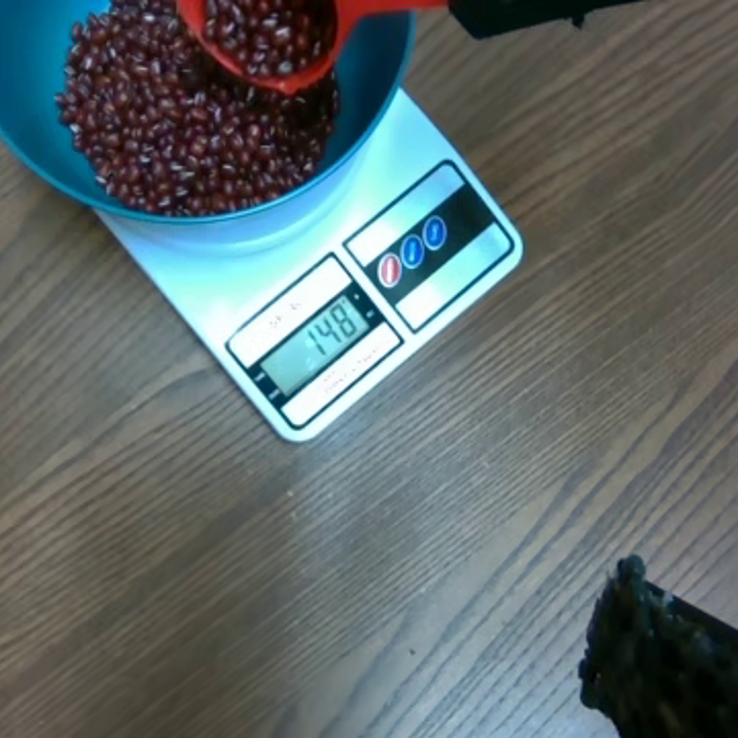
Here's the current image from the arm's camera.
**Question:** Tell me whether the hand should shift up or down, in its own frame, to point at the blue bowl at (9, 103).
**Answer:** up

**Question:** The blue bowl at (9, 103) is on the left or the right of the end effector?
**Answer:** left

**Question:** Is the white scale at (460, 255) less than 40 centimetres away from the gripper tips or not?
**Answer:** yes

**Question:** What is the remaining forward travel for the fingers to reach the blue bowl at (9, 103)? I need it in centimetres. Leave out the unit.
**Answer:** 19.8

